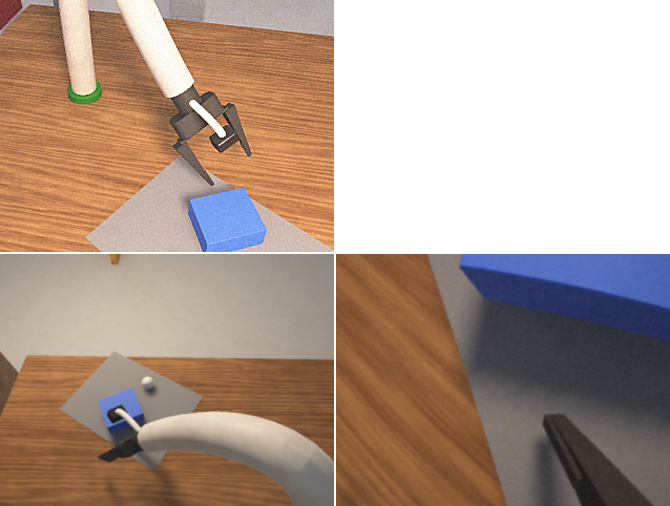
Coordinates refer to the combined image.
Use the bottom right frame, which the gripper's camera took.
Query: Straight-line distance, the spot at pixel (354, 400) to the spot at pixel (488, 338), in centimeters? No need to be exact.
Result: 9 cm.
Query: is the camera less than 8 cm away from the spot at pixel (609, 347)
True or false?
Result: False.
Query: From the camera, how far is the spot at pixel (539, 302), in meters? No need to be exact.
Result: 0.13 m.
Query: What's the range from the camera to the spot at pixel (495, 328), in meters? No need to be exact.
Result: 0.15 m.
